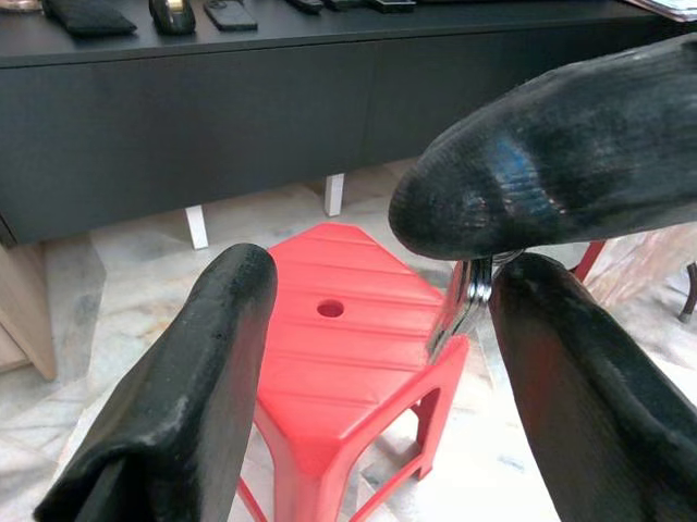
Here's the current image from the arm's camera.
(1) Pixel <242, 234> is it farther from camera than pixel <333, 249>?
Solution: Yes.
(2) Straight-line distance, pixel <97, 333> to the keys at <471, 306> in inches? Digits only.
Solution: 42.0
(3) Which is the far one, pixel <21, 259> or the keys at <471, 306>?
Solution: pixel <21, 259>
(4) What's the range from the camera to pixel <97, 333> in inches? Digits only.
Solution: 38.2
(5) Pixel <242, 234> from pixel <230, 476>, distance in inches? Digits only.
Solution: 47.3
(6) Depth estimate for pixel <230, 476>, please. Use inches. Digits only.
Solution: 2.8
(7) Could you work out the distance between pixel <333, 249> and pixel <21, 259> in inches? Digits only.
Solution: 28.4
(8) Check whether the distance from the camera to pixel <329, 480> is below 8 inches.
Solution: No.
